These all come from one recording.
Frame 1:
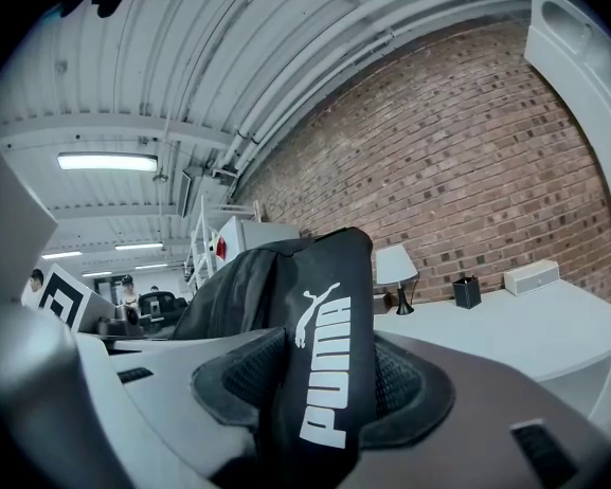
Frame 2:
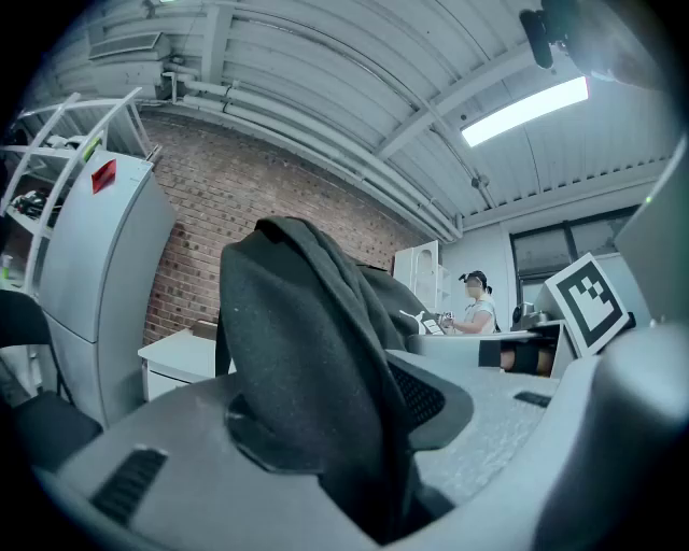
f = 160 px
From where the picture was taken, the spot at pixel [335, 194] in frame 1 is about one thousand one hundred forty millimetres away.
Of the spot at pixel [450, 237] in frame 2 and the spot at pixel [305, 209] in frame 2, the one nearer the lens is the spot at pixel [305, 209] in frame 2.
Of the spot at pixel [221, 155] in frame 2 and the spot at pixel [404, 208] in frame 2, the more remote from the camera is the spot at pixel [404, 208] in frame 2.
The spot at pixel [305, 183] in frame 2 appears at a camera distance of one thousand four hundred thirty-four millimetres.
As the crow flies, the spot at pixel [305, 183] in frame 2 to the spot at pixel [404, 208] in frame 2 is one thousand two hundred forty-nine millimetres.
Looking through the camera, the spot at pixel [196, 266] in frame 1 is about one thousand nine hundred seventy-four millimetres away.
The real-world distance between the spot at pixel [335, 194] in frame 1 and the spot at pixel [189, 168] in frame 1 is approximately two thousand ten millimetres.
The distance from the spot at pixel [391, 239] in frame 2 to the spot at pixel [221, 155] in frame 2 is one thousand nine hundred ninety-five millimetres.
